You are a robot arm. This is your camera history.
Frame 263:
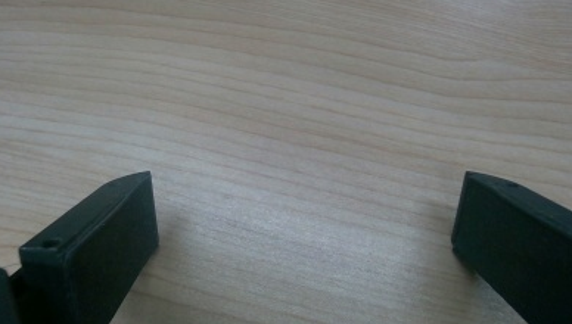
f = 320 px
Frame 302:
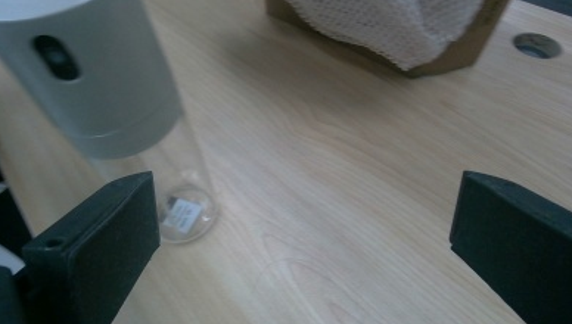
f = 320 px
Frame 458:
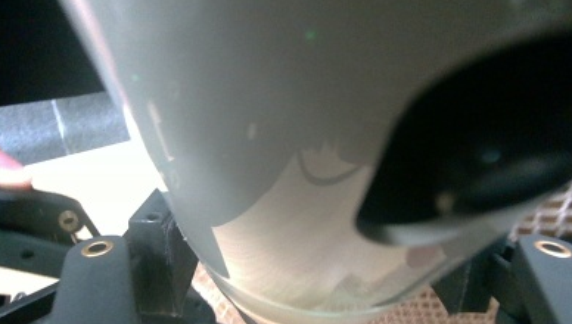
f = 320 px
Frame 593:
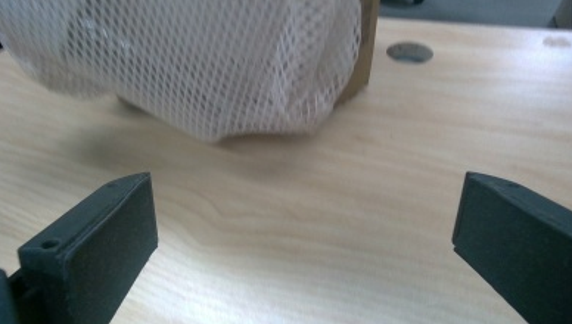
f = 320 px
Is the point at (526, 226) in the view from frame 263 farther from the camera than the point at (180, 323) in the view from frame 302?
nope
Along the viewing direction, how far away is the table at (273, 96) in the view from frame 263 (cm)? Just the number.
12.0
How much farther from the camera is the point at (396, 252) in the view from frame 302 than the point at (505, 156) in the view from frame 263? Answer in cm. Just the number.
12.4
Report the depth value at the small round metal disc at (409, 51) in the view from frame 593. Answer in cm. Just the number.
36.3
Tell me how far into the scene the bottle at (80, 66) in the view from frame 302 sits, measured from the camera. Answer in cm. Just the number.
11.2
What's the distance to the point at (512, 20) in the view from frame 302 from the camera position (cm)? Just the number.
40.3
